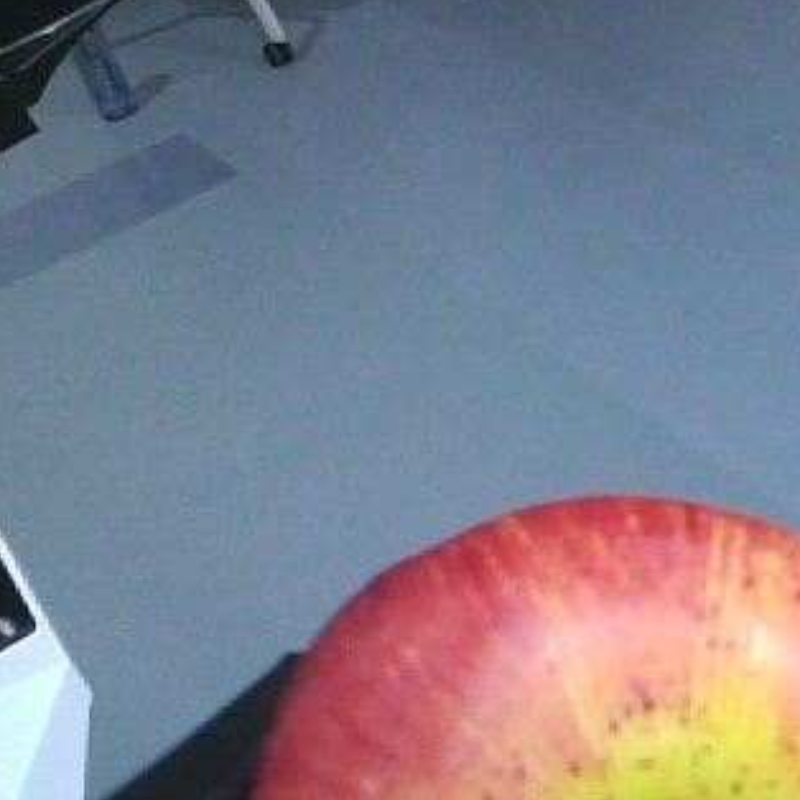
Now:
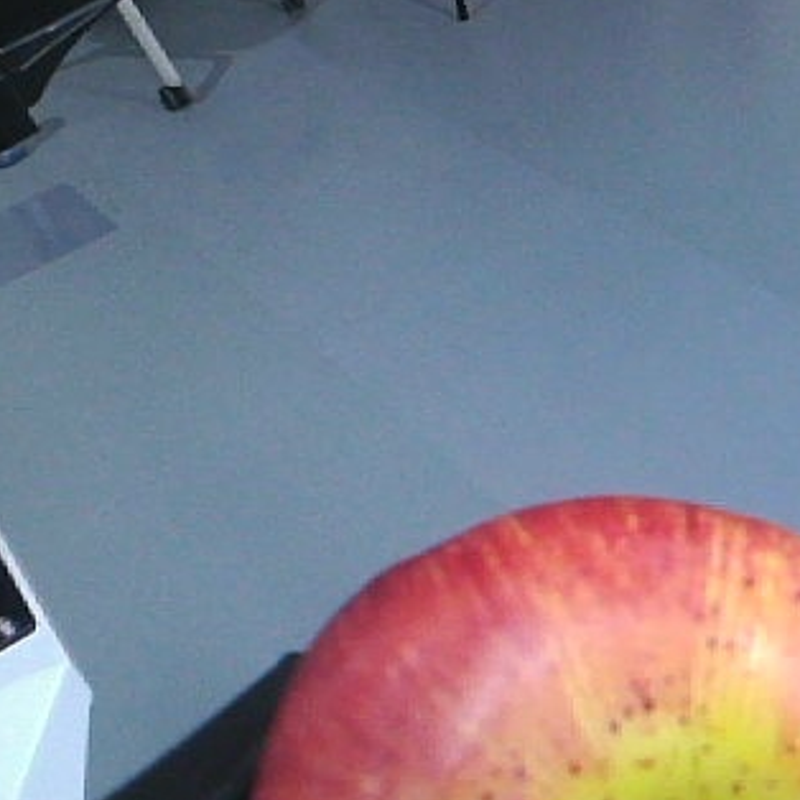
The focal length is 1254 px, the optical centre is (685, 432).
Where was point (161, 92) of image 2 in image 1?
[266, 49]
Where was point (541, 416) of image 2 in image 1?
[669, 336]
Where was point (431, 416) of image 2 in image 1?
[563, 337]
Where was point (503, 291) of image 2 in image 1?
[617, 226]
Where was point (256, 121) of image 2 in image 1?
[355, 75]
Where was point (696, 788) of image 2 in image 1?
moved
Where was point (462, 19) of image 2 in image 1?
out of view
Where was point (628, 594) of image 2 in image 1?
moved
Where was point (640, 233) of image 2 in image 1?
[744, 171]
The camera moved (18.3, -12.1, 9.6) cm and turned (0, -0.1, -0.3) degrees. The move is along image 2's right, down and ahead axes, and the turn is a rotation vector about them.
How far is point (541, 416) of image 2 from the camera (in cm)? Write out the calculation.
Match in image 1: (669, 336)
Lens distortion: small
Without the rotation = (669, 336) rotated by (0, 0.1, 0.3) degrees = (672, 336)
Parallax in x = 672 - 541 = 131 px
Pixels from centre = 672 - 685 = -13 px
Depth = (focal length * move right - pixels from centre * move ahead) / parallax = (1254 * 18.3 - (-13) * 9.6) / 131 = (22948.2 - (-124.8)) / 131 = 23073 / 131 = 176.1 cm
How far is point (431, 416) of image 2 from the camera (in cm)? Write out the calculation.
Match in image 1: (563, 337)
Lens distortion: small
Without the rotation = (563, 337) rotated by (0, 0.1, 0.3) degrees = (566, 336)
Parallax in x = 566 - 431 = 135 px
Pixels from centre = 566 - 685 = -119 px
Depth = (focal length * move right - pixels from centre * move ahead) / parallax = (1254 * 18.3 - (-119) * 9.6) / 135 = (22948.2 - (-1142.4)) / 135 = 24090.6 / 135 = 178.4 cm
